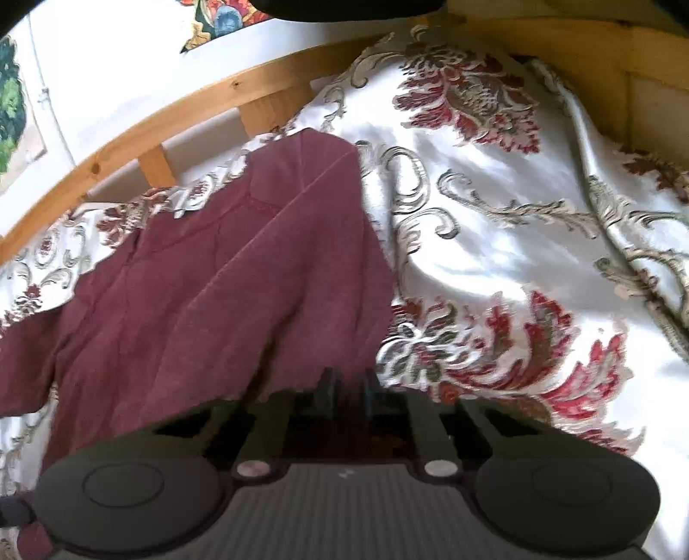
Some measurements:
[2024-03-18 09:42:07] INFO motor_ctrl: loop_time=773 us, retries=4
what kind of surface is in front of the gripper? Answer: a bed or couch with a shiny patterned cover
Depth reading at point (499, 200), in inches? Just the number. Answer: 8.3
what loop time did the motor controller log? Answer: 773 us
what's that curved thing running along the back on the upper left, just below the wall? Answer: it's a light brown wooden rail with short uprights, like the frame of a bed or couch.
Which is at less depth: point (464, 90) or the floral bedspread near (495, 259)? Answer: floral bedspread near (495, 259)
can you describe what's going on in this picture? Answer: a maroon piece of clothing is draped over a shiny white cover with red floral and scroll patterns. behind it there's a wooden rail and a pale wall with some colourful decorations. the dark gripper takes up the bottom of the view.
